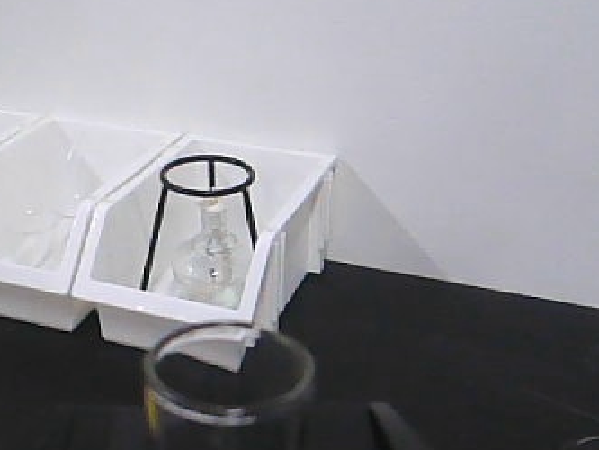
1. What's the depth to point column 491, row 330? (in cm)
I'd say 78.5 centimeters.
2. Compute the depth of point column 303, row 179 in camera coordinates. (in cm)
Looks like 83.8 centimeters.
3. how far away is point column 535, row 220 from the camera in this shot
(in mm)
812 millimeters from the camera.
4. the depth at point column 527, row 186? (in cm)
80.1 centimeters, roughly.
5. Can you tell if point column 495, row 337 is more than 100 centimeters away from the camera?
Nope.
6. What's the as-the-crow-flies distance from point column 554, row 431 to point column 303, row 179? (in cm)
It's about 31.4 centimeters.
